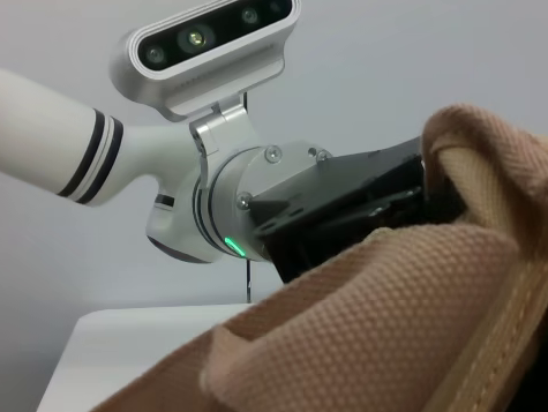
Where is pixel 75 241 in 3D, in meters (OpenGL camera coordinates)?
(-0.217, -0.039, -0.781)

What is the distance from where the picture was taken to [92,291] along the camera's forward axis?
0.80 metres

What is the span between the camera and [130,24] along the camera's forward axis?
2.391 feet

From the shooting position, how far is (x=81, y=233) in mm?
778

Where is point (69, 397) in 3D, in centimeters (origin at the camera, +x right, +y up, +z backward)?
(-19.1, -18.0, -67.1)

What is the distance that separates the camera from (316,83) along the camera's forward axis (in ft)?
2.49

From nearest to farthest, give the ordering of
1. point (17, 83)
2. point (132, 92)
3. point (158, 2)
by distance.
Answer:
point (132, 92) < point (17, 83) < point (158, 2)

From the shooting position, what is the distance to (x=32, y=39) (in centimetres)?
72.8

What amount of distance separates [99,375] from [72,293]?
0.434 feet

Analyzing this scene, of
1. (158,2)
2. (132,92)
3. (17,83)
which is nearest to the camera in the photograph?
(132,92)

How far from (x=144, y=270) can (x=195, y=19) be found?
0.52 meters

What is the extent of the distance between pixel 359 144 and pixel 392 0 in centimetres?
15.9

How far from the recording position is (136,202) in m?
0.77

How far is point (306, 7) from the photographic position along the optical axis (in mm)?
731

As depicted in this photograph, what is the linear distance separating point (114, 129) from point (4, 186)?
0.38 metres

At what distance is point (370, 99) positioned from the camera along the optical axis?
769mm

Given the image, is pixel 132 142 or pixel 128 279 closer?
pixel 132 142

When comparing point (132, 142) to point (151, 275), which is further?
point (151, 275)

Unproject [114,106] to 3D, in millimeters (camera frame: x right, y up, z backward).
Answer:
(-169, 105, -756)

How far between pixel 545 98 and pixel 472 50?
10.4 cm

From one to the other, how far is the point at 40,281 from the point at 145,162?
0.42 m

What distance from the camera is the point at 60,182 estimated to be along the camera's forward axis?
1.353 feet

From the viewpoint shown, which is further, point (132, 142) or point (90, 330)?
point (90, 330)
